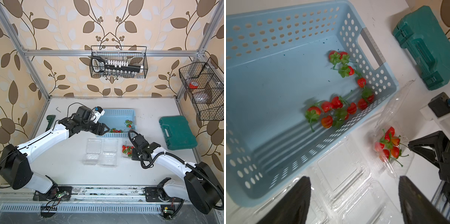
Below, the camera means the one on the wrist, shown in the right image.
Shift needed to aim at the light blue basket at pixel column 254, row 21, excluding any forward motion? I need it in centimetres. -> Shift 14.9 centimeters left and 11.5 centimeters up.
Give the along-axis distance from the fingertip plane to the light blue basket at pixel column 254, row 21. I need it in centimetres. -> Still 15.9 centimeters.
